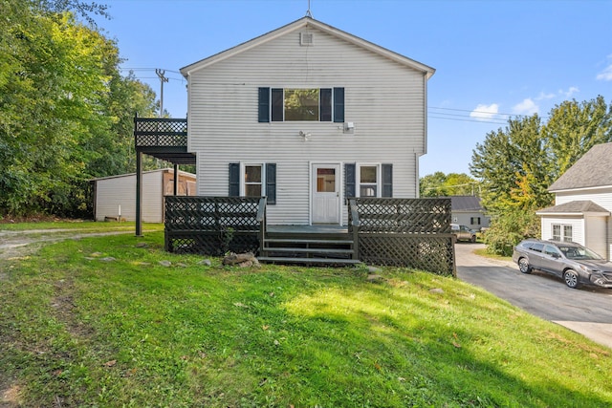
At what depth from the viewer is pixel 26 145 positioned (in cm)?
541

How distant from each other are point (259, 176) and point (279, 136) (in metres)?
1.54

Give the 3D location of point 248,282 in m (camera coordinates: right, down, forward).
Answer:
(-1.07, 1.45, 5.19)

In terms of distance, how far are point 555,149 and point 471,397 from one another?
29106 millimetres

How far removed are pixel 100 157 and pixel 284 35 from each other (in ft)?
53.6

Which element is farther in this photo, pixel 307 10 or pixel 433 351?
pixel 307 10

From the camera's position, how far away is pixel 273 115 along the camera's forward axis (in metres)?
9.68

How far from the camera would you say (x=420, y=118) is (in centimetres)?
943

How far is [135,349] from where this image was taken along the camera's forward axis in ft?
8.72

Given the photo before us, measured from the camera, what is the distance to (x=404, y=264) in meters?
7.35

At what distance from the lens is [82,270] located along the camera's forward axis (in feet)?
16.3

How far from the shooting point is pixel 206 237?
7.59 metres

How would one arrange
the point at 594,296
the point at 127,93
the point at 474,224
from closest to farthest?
1. the point at 594,296
2. the point at 127,93
3. the point at 474,224

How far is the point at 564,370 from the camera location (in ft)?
11.5

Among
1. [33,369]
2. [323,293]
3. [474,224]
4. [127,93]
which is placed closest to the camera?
[33,369]

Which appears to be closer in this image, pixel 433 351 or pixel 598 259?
pixel 433 351

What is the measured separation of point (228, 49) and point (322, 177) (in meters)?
5.32

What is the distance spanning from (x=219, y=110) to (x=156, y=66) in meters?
24.5

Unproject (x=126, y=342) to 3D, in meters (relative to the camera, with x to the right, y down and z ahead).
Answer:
(-1.77, 1.37, 2.77)

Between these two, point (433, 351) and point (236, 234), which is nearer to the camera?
point (433, 351)

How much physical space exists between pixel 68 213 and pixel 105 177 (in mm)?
3218

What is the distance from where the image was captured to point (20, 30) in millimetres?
5484

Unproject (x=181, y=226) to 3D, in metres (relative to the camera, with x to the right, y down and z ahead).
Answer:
(-3.38, 0.62, 7.58)
